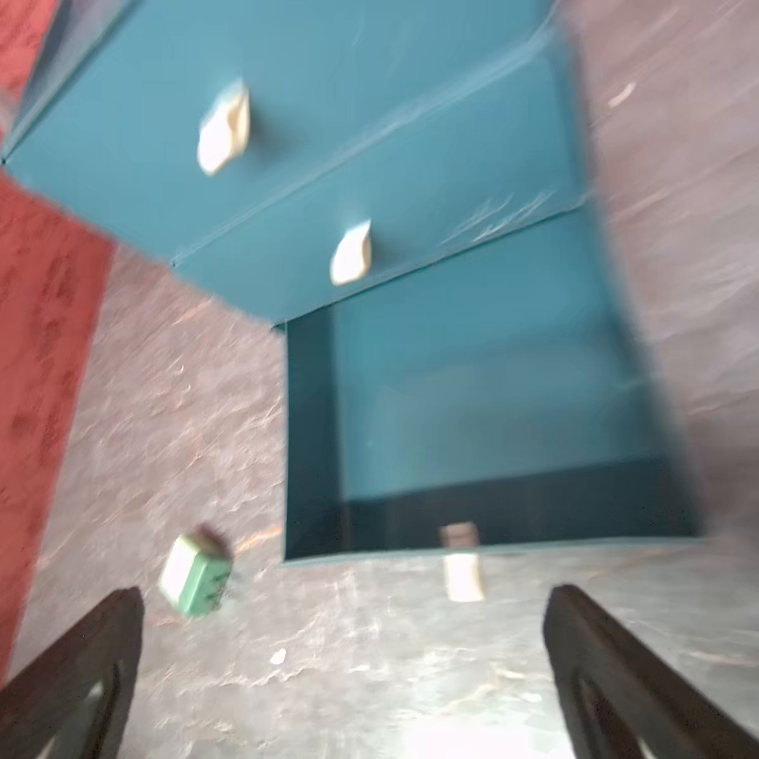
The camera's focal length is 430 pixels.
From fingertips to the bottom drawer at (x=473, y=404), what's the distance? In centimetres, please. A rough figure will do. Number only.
18
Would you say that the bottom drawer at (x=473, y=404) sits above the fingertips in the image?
yes
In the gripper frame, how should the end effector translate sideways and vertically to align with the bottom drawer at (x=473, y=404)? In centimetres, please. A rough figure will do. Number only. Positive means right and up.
[8, -4]
